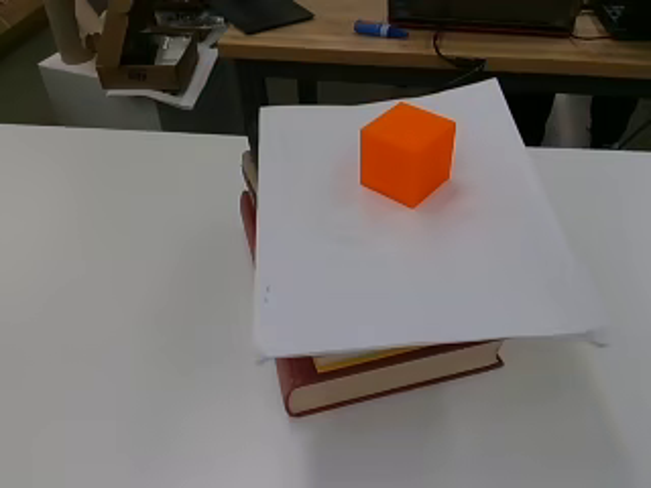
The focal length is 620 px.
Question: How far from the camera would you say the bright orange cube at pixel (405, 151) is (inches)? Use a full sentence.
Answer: From the lens, the bright orange cube at pixel (405, 151) is about 16.9 in away.

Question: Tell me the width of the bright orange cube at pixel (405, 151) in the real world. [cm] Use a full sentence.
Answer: The breadth of the bright orange cube at pixel (405, 151) is about 6.8 cm.

